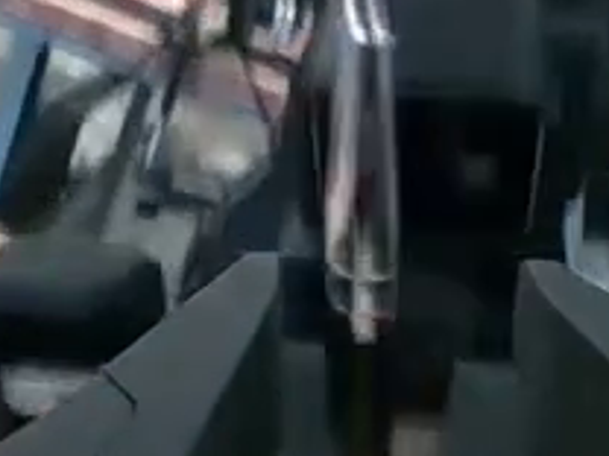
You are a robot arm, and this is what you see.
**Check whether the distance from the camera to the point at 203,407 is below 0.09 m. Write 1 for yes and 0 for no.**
1

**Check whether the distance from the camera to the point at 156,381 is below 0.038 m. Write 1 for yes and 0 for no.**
0

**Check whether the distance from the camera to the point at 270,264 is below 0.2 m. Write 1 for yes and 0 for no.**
1

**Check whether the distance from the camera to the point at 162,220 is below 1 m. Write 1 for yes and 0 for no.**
0

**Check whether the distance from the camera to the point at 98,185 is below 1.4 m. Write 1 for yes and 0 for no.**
0

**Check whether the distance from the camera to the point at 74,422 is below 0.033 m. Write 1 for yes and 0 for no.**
0

